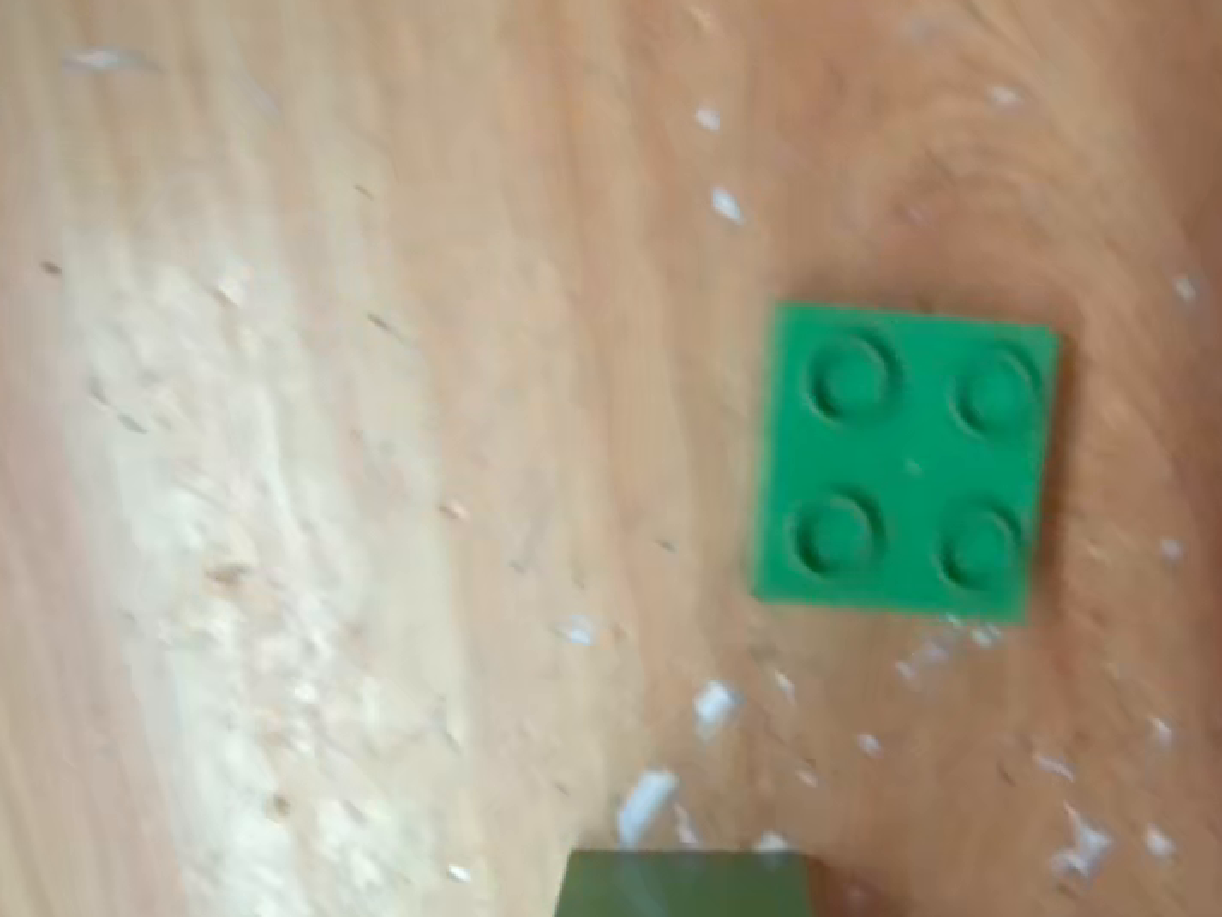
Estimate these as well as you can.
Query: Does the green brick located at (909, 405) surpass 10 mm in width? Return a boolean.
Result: true
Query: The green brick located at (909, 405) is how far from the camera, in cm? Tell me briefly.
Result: The estimated depth of the green brick located at (909, 405) from the camera is 12.7 cm.
